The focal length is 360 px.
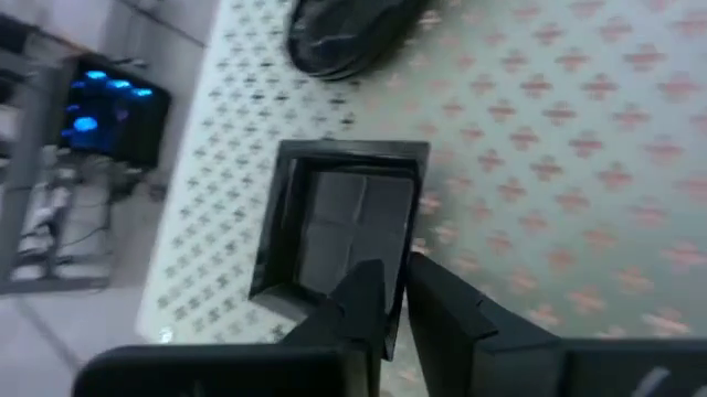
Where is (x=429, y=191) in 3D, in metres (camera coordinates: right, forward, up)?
(0.024, 0.118, 0.004)

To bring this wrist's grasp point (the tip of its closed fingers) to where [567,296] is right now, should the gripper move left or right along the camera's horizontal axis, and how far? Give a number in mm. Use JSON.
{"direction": "right", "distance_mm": 45}

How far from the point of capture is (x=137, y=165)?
81.58 inches

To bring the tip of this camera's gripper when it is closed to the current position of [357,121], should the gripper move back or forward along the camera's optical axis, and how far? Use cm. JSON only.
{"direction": "forward", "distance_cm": 2.9}

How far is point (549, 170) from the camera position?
100 millimetres

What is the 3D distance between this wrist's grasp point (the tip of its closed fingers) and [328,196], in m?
0.039

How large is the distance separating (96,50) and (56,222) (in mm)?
1155

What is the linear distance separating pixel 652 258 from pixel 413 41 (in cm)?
9.9

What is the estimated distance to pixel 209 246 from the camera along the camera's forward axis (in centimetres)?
17.3

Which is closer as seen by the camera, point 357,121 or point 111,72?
point 357,121

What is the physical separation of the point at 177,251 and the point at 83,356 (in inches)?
104.78

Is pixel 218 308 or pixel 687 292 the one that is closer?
pixel 687 292

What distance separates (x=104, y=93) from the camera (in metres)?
1.891

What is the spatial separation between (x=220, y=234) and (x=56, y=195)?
2.590 m

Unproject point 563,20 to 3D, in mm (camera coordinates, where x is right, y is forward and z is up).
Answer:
(61, 104, 54)

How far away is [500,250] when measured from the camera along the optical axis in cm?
10.4

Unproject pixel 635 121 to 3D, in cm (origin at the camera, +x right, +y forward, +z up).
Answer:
(7.2, 9.1, 2.1)

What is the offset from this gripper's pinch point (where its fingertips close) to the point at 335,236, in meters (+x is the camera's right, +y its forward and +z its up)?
(-0.018, 0.022, 0.007)

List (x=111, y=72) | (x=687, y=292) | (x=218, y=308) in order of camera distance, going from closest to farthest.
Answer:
(x=687, y=292)
(x=218, y=308)
(x=111, y=72)

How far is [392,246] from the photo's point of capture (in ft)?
0.386

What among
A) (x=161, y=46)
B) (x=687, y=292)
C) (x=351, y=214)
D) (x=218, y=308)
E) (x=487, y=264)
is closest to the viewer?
(x=687, y=292)

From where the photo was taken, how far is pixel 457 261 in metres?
0.110

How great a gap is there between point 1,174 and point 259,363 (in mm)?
2414

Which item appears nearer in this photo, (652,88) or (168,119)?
(652,88)

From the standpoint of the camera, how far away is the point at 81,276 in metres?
2.116

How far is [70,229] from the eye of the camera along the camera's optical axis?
7.518 feet

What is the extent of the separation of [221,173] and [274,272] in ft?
0.221
